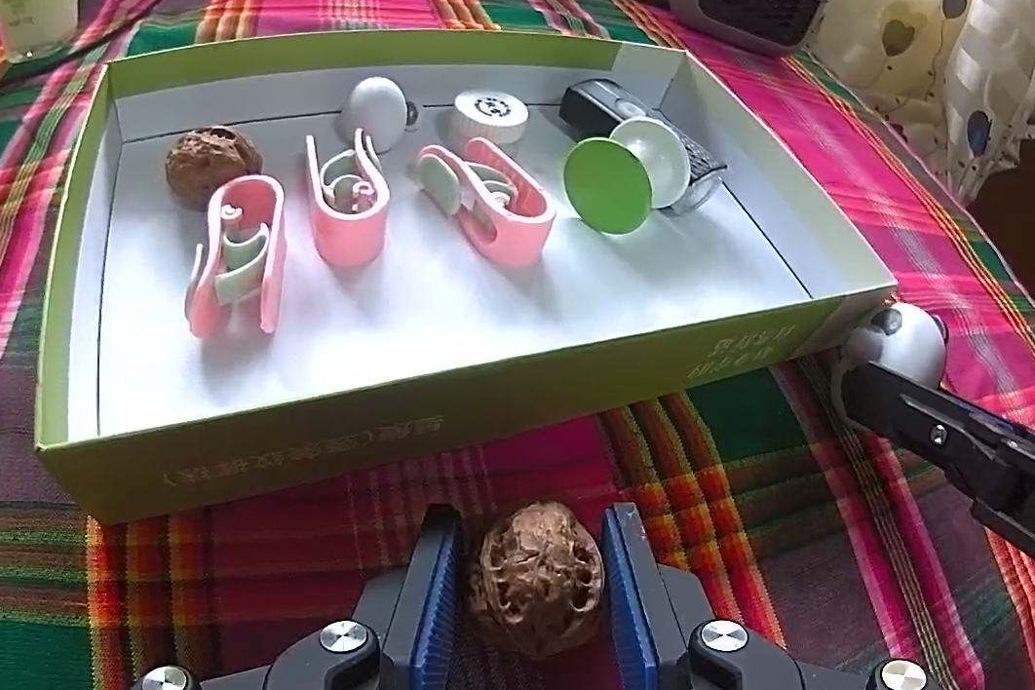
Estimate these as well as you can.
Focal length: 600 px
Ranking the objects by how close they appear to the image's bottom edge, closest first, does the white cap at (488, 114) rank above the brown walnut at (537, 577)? no
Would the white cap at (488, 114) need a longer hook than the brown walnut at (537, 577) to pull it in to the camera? yes
